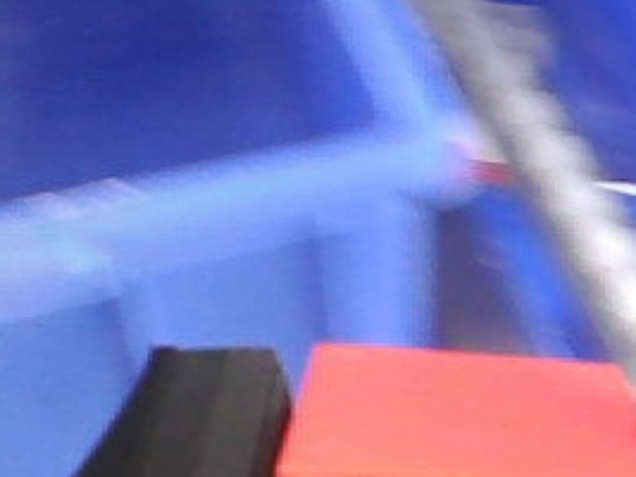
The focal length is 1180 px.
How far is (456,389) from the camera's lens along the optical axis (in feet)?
0.378

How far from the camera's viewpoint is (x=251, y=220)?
1.214 feet

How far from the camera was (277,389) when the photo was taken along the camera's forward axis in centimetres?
11.0

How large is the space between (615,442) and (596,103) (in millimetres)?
555

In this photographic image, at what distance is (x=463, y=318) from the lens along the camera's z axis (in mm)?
595

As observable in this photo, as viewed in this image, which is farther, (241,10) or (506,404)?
(241,10)

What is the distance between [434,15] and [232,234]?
352 mm

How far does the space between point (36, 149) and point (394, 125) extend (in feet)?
1.084

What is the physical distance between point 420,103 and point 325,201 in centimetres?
4.4

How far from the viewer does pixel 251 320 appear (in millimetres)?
413

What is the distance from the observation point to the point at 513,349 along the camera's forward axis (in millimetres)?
595

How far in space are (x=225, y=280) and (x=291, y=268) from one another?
22 millimetres

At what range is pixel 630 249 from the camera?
1.869 ft

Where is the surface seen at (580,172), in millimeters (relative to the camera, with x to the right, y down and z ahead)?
(138, -34, 609)

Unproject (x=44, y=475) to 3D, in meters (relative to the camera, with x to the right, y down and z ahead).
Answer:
(-0.092, 0.079, 0.430)

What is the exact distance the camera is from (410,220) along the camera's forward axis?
374 millimetres

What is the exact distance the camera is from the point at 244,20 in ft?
2.339

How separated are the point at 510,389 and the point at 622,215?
0.493 metres

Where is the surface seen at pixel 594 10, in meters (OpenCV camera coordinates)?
(0.148, -0.122, 0.613)
